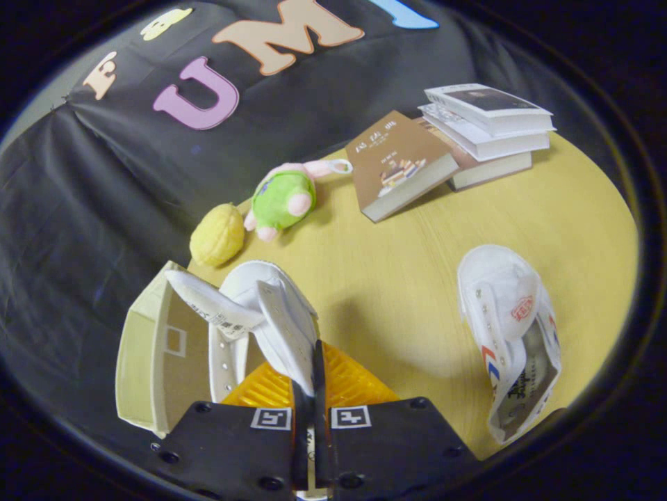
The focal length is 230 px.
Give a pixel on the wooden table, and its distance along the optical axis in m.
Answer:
(416, 278), 0.265 m

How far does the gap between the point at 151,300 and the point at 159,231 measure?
0.639 metres

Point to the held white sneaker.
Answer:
(267, 321)

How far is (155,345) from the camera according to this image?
157mm

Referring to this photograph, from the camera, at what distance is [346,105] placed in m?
0.612

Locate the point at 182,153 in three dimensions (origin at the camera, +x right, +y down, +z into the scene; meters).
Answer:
(-0.591, -0.461, 0.690)

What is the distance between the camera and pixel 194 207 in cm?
88.9

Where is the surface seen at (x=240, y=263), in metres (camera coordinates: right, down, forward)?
(-0.210, 0.032, 0.484)

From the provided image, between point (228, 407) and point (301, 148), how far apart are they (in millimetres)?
854

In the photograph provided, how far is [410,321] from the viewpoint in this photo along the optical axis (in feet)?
0.771

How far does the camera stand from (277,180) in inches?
15.47

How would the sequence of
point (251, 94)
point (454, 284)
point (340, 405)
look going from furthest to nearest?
point (251, 94) > point (454, 284) > point (340, 405)

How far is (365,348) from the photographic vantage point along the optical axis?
238 millimetres

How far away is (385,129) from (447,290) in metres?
0.394

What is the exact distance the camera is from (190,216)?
0.910 meters

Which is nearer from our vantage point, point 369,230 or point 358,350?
point 358,350

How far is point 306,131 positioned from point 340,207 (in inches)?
18.91

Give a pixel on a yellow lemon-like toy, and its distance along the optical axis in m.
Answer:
(216,235), 0.477 m

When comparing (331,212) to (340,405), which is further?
(331,212)

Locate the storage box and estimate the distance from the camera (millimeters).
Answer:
(153, 362), 141 millimeters

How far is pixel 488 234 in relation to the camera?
246 mm
